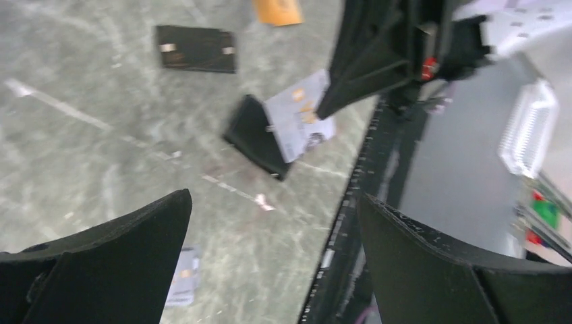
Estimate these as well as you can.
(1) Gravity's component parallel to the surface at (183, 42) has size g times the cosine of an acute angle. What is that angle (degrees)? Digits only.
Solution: 88
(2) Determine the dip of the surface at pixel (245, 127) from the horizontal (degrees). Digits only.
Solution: 1
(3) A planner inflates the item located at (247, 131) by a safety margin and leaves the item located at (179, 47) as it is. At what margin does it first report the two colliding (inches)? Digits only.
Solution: 1.4
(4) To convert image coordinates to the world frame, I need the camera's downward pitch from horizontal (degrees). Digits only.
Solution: 62
